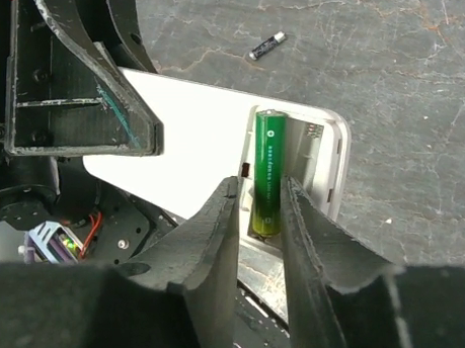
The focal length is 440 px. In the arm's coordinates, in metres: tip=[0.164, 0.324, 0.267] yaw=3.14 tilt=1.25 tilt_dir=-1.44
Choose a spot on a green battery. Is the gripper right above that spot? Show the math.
Green battery: pixel (270, 119)
Going straight down, the gripper lands at: (260, 186)
Offset right in the picture ≈ 0.008 m
Offset up in the picture ≈ 0.019 m
Picture right, in the arm's axes = (cos(yaw), sin(yaw)) = (cos(3.14), sin(3.14)) = (-1.000, 0.002)
Picture up, in the arm's axes = (-sin(yaw), cos(yaw)) = (-0.002, -1.000)
Move = offset right * picture right + offset up * picture up = 0.008 * (-1.000, 0.002) + 0.019 * (-0.002, -1.000) = (-0.008, -0.019) m
Target = tip + move = (0.164, 0.324) + (-0.008, -0.019) = (0.156, 0.305) m
Length of the move = sqrt((-0.008)^2 + (-0.019)^2) = 0.021 m
Lined up (within 0.02 m)? 0.021 >= 0.02, so no
